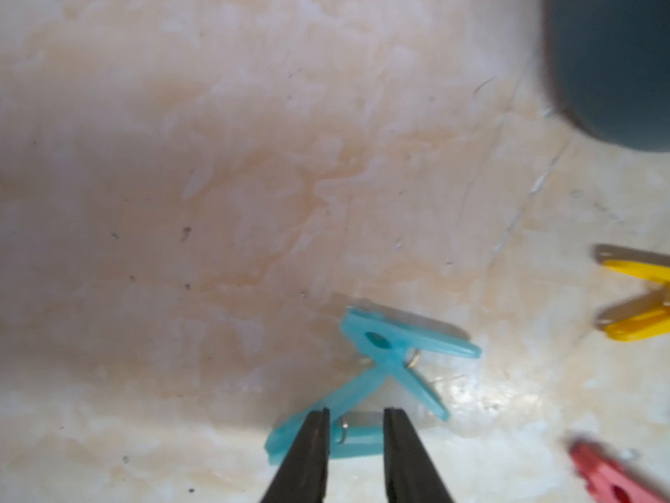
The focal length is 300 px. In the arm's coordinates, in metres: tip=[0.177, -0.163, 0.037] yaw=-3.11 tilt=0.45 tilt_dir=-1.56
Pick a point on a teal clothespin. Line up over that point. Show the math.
Teal clothespin: at (383, 339)
Where the gripper would land: (353, 384)
Gap right in the image ≈ 0.012 m
Gap up in the image ≈ 0.020 m
Image right, in the arm's axes = (cos(yaw), sin(yaw)) = (cos(-3.11), sin(-3.11)) = (-1.000, -0.032)
Image up, in the arm's axes = (-sin(yaw), cos(yaw)) = (0.032, -1.000)
Move = gap right × image right + gap up × image up = 0.012 × (-1.000, -0.032) + 0.020 × (0.032, -1.000) = (-0.011, -0.020) m
Goal = tip + move = (0.177, -0.163) + (-0.011, -0.020) = (0.166, -0.183) m
Length of the move = √((-0.011)² + (-0.020)²) = 0.023 m
Already lined up (within 0.02 m)? 0.023 ≥ 0.02, so no
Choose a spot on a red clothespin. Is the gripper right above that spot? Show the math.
Red clothespin: at (627, 502)
Where the gripper would land: (353, 384)
Gap right in the image ≈ 0.108 m
Gap up in the image ≈ -0.041 m
Image right, in the arm's axes = (cos(yaw), sin(yaw)) = (cos(-3.11), sin(-3.11)) = (-1.000, -0.032)
Image up, in the arm's axes = (-sin(yaw), cos(yaw)) = (0.032, -1.000)
Move = gap right × image right + gap up × image up = 0.108 × (-1.000, -0.032) + (-0.041) × (0.032, -1.000) = (-0.109, 0.038) m
Goal = tip + move = (0.177, -0.163) + (-0.109, 0.038) = (0.068, -0.125) m
Length of the move = √((-0.109)² + 0.038²) = 0.115 m
Lined up (within 0.02 m)? 0.115 ≥ 0.02, so no
